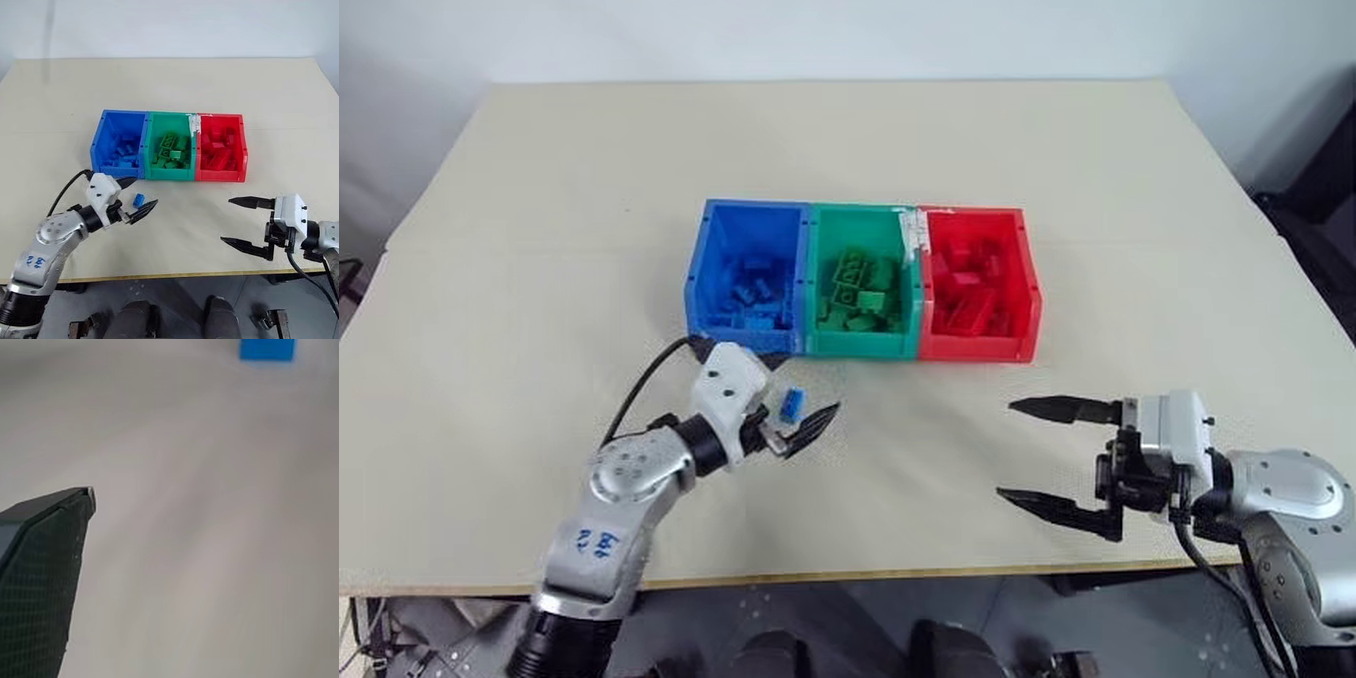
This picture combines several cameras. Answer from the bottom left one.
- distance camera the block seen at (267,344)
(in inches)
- Somewhere near 10.8in.
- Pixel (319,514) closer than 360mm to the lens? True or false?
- True
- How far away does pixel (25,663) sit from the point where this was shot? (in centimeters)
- Its depth is about 7.5cm.
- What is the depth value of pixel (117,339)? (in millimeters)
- I'd estimate 296mm.
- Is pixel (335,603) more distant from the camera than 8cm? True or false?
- True
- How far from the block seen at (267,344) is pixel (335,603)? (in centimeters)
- Approximately 15.5cm.
